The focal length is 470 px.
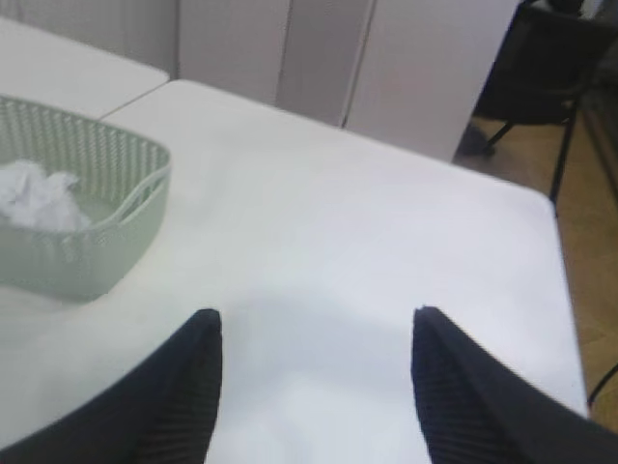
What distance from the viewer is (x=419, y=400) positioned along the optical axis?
11.3 cm

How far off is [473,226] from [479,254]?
55 mm

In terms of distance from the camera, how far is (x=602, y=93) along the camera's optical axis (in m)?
3.476

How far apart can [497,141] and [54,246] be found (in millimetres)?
2682

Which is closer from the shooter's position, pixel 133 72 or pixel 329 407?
pixel 329 407

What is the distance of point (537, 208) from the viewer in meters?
0.654

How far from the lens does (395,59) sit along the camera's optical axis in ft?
5.214

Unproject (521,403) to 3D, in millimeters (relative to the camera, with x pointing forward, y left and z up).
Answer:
(75, -33, -29)

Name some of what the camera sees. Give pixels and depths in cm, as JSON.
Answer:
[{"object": "single basket", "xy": [87, 232], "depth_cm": 33.2}]

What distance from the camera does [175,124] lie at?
25.57 inches

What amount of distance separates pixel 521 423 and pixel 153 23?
6.092ft

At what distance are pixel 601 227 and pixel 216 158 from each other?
2.120 metres

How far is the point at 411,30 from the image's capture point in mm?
1525

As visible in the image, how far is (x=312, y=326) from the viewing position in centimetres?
41.6

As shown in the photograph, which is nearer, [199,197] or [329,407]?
[329,407]

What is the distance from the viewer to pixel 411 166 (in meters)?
0.681

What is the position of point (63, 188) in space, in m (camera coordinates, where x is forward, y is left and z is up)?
(0.420, 0.215, 0.024)

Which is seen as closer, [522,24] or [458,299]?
[458,299]
